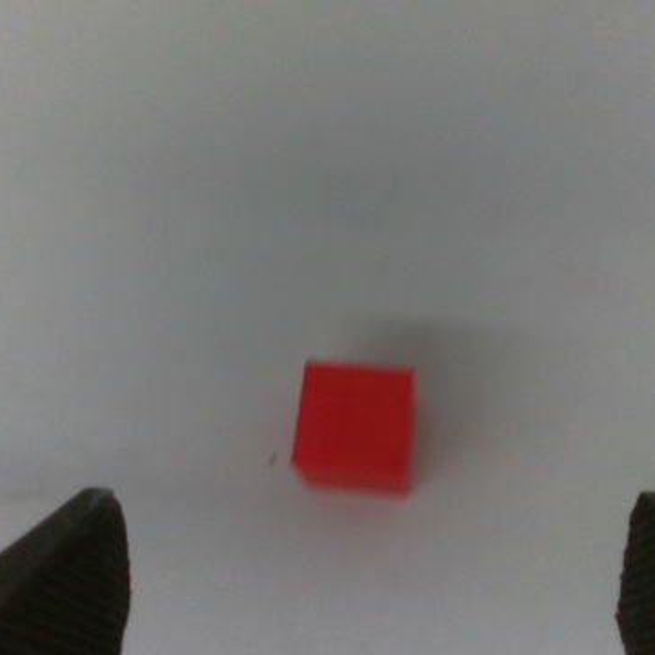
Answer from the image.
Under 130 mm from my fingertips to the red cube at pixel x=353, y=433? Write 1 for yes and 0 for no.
0
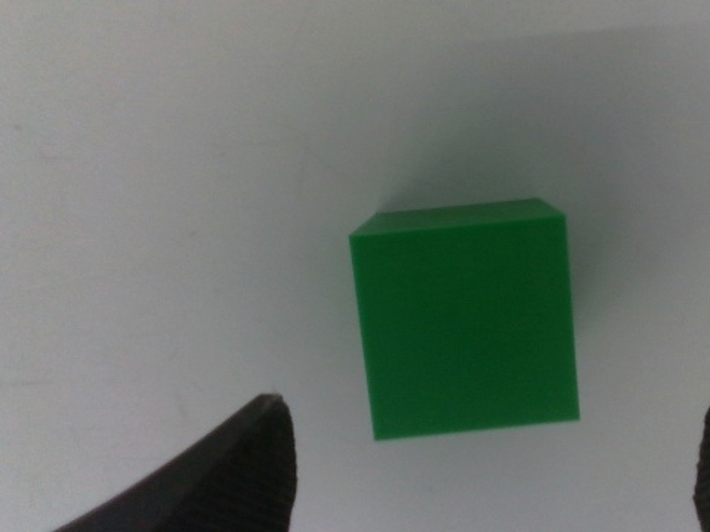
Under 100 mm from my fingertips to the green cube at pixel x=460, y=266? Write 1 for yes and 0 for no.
1
